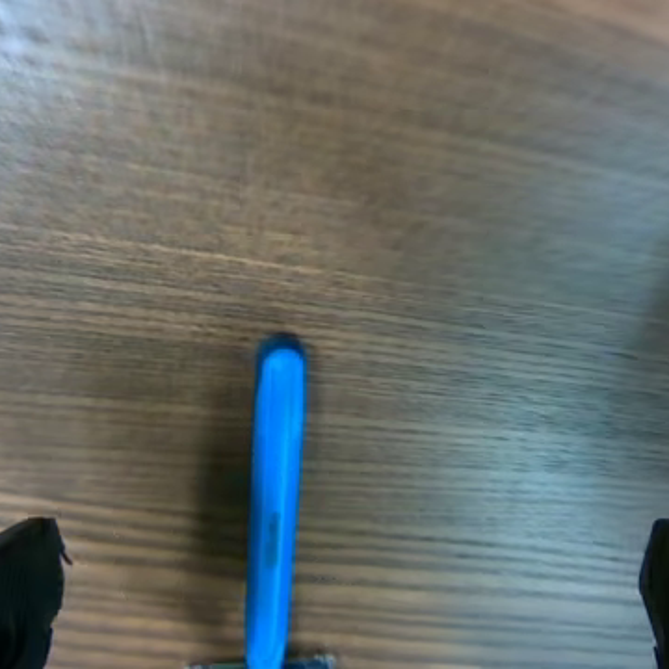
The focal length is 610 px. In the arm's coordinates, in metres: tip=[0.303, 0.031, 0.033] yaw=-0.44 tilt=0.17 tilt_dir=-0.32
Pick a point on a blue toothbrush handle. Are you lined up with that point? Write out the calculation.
Blue toothbrush handle: pixel (277, 430)
Going straight down, the gripper lands at: (318, 398)
Error right in the picture ≈ -0.010 m
Error up in the picture ≈ 0.000 m
Picture right, in the arm's axes = (cos(yaw), sin(yaw)) = (cos(-0.44), sin(-0.44)) = (0.905, -0.426)
Picture up, in the arm's axes = (-sin(yaw), cos(yaw)) = (0.426, 0.905)
Move = error right · picture right + error up · picture up = -0.010 · (0.905, -0.426) + 0.000 · (0.426, 0.905) = (-0.009, 0.004) m
Target = tip + move = (0.303, 0.031) + (-0.009, 0.004) = (0.294, 0.035) m
Distance to move = √((-0.009)² + 0.004²) = 0.010 m
Lined up (within 0.02 m)? 0.010 < 0.02, so yes
